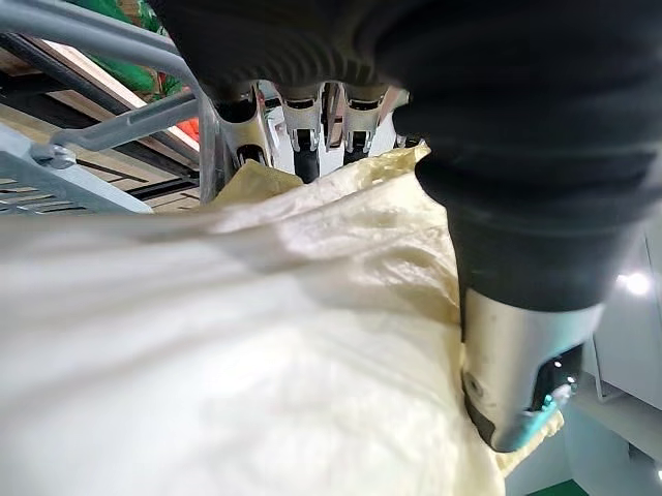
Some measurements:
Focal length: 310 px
How far back from the lens is the pale leaves @ 259,341? (Unit: centimetres)

About 10.3cm.

Between the surface at 78,297 and the pale leaves @ 259,341, how far is it? (Unit: centimetres)

About 5.5cm.

In this picture, how far from the camera is the surface at 316,400? (Unit: centimetres)

About 10.0cm.

Guess how far the surface at 177,268 is from the lens. (Unit: centimetres)

About 10.7cm.

Need depth of the surface at 78,297 from the camera. (Unit: centimetres)

About 9.4cm.

Distance, the surface at 316,400 to the surface at 501,394? (Unit: centimetres)

About 5.5cm.

